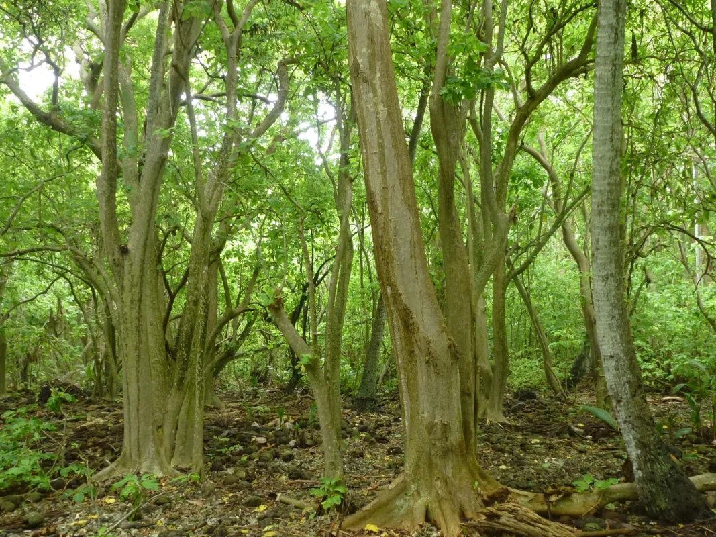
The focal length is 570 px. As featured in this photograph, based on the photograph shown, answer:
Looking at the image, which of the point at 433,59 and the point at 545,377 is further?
the point at 545,377

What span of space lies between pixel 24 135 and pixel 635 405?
7.81 metres

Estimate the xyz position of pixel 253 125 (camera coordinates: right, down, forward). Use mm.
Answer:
(-1190, -1629, 6488)

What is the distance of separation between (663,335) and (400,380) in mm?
7926

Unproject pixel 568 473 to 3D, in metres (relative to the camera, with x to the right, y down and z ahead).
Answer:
(1.99, 1.95, 5.40)

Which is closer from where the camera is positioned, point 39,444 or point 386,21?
point 386,21

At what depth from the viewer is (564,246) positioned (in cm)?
1732

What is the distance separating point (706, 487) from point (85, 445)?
629 cm

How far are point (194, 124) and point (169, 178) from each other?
59.7 inches

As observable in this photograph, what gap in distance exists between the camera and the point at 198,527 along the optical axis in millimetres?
4387

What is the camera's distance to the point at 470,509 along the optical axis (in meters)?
3.78

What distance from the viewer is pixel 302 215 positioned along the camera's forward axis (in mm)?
5437

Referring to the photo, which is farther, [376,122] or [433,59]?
[433,59]

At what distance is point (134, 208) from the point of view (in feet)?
19.4

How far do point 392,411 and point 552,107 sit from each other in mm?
5790

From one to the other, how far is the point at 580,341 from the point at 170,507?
913 centimetres

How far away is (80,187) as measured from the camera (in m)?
8.38

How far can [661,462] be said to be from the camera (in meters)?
3.63

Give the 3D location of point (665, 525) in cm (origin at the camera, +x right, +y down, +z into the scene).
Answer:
(195, 163, 361)

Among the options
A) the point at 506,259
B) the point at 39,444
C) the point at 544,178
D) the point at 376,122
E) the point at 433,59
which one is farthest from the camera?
the point at 544,178

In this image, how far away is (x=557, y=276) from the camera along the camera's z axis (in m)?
12.9

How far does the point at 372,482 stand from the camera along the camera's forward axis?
545 cm

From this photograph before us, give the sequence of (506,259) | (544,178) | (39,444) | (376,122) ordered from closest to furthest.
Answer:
(376,122) < (39,444) < (506,259) < (544,178)
